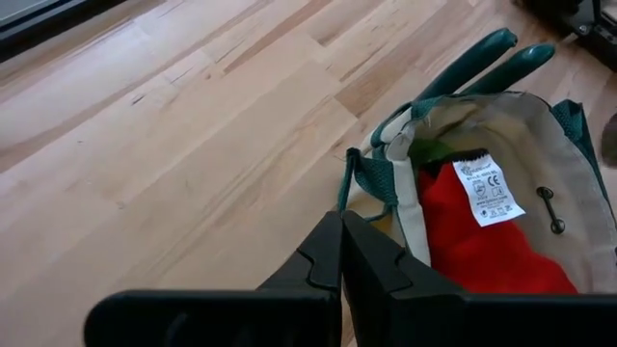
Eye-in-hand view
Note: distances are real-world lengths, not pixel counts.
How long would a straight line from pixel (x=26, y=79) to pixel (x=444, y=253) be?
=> 384 mm
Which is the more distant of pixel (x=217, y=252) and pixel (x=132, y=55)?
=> pixel (x=132, y=55)
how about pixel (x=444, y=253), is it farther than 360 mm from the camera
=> nope
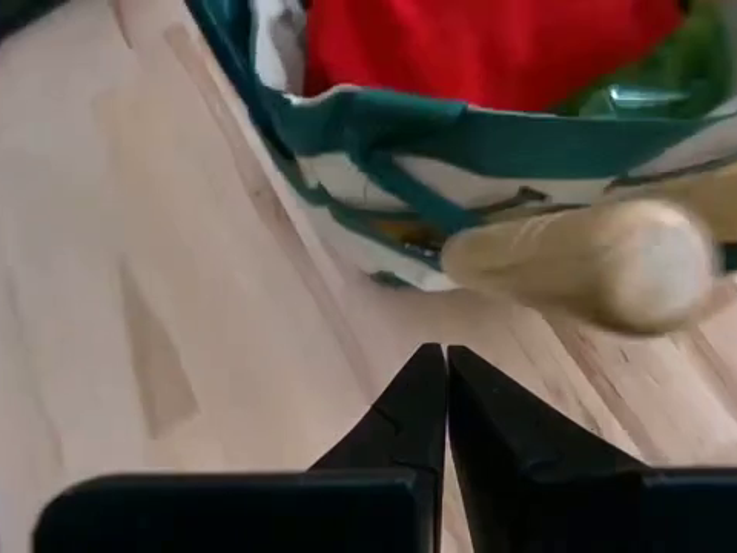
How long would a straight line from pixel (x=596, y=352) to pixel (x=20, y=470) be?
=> 320 mm
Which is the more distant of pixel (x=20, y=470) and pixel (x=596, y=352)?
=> pixel (x=20, y=470)
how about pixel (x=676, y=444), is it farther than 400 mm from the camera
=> nope
